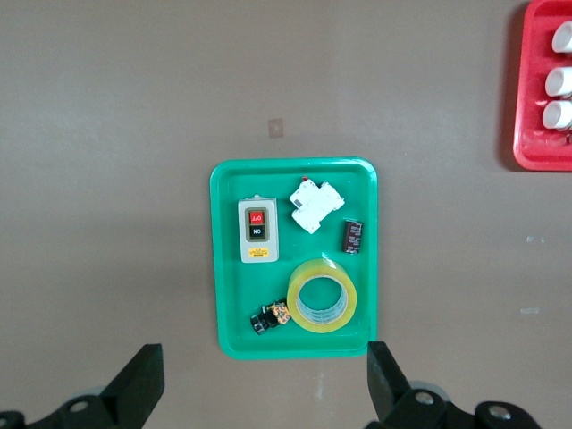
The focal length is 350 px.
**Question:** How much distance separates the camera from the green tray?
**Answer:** 59.1 centimeters.

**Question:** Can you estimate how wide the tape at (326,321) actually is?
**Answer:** 10.8 centimeters.

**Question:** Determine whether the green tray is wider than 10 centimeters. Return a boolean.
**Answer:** True

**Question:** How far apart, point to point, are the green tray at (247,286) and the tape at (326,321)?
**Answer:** 14.5 centimeters.

